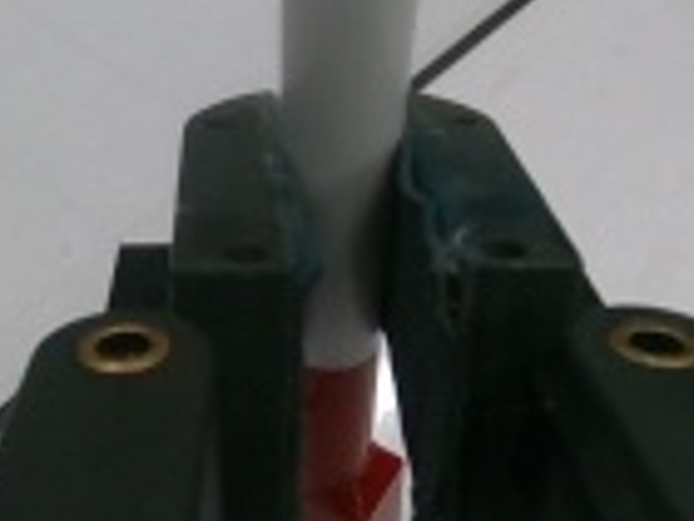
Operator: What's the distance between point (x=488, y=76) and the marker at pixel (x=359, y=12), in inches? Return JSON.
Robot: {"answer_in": 4.8}
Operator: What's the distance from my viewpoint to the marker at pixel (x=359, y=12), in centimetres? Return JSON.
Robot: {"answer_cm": 8.8}
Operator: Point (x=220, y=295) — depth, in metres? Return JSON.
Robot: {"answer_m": 0.080}
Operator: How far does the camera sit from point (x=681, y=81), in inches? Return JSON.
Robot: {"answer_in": 8.2}
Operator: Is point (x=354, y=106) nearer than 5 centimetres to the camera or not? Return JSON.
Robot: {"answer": false}
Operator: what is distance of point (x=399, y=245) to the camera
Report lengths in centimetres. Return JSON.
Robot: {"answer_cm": 9.9}
